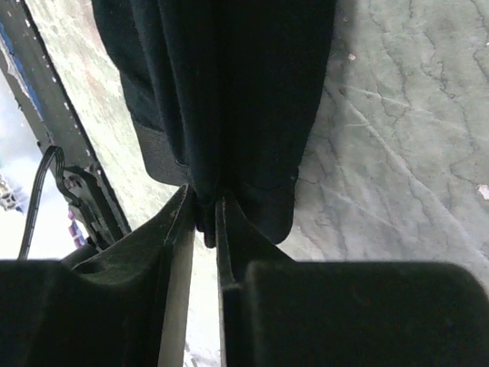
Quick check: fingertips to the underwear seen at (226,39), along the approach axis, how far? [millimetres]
22 mm forward.
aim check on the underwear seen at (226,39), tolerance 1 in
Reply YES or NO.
NO
